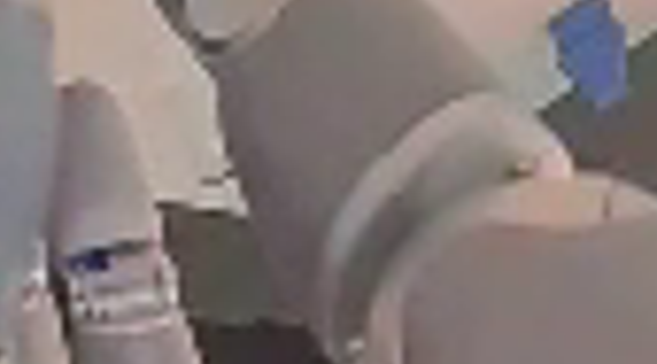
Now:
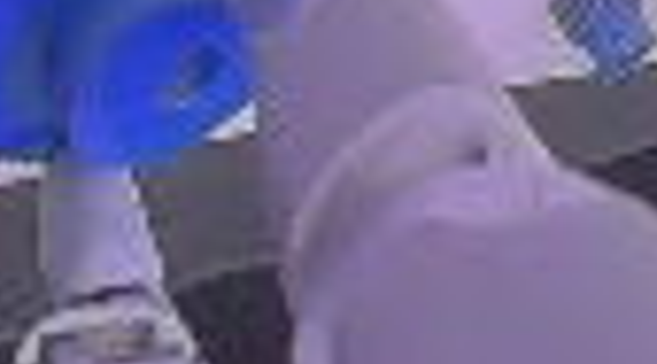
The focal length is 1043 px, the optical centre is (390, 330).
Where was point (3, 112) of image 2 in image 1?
out of view
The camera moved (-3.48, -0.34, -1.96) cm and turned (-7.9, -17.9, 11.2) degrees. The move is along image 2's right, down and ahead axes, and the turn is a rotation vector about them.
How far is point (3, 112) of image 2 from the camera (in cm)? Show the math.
In image 1: out of view, so can't triangulate
Estimated depth ≈ 12.4 cm
